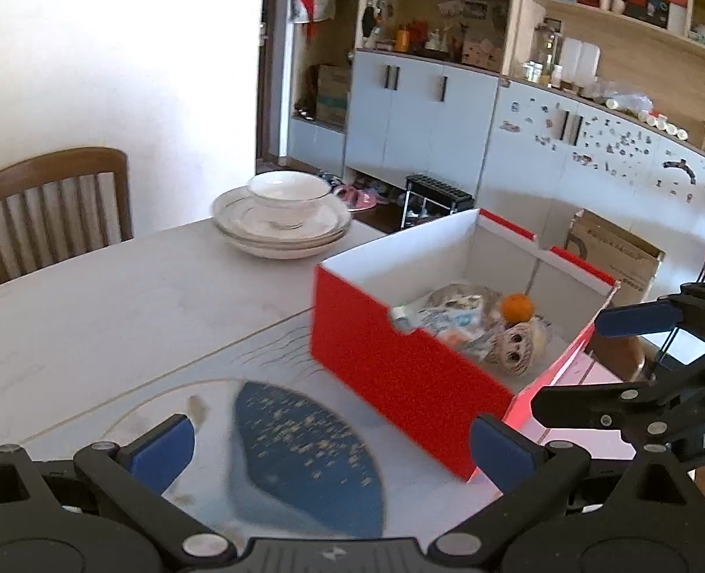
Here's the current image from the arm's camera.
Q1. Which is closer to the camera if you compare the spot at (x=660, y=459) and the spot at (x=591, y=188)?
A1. The spot at (x=660, y=459)

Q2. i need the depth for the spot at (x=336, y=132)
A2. About 110.0 inches

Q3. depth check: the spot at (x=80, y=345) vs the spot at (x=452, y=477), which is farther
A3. The spot at (x=80, y=345)

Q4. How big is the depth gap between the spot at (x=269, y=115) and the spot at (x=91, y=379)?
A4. About 108.4 inches

